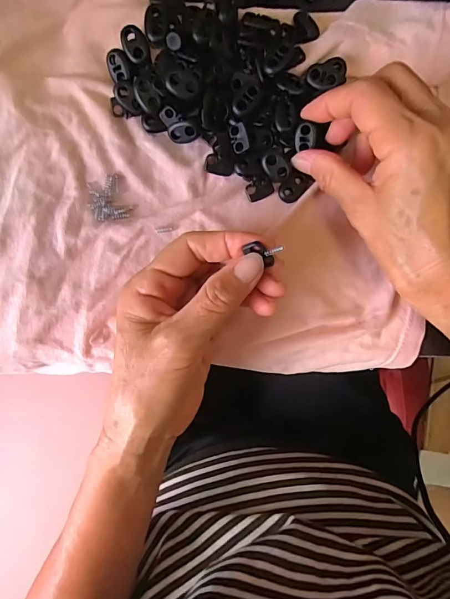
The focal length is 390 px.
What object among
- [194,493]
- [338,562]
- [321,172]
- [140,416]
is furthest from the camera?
[194,493]

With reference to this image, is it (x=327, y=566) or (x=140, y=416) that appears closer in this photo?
(x=140, y=416)

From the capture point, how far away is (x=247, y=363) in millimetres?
254

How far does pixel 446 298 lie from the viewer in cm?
19.2

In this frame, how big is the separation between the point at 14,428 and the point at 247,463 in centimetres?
101.2

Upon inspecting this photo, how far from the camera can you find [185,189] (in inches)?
9.89

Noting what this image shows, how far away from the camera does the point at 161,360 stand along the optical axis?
194mm

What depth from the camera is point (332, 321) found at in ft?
0.821

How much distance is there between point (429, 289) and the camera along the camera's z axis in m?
0.193

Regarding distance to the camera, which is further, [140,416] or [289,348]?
[289,348]

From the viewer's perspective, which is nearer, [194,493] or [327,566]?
[327,566]

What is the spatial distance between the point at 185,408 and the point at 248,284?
0.261ft

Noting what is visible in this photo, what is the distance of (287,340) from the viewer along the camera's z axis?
25.0cm

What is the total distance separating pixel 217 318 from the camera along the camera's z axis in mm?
197

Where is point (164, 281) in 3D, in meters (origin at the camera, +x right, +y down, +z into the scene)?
(-0.032, -0.010, 0.209)

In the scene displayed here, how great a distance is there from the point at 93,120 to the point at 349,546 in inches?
13.08

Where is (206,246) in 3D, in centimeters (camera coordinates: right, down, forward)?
(-1.0, -2.9, 20.8)

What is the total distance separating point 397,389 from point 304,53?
526 mm

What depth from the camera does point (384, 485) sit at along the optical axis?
34.1 centimetres

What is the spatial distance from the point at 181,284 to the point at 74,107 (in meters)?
0.138

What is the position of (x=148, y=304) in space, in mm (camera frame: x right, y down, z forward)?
(-41, 3, 206)

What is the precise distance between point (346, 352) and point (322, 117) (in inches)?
5.67

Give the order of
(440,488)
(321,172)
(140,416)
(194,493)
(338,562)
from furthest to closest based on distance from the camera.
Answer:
(440,488)
(194,493)
(338,562)
(321,172)
(140,416)
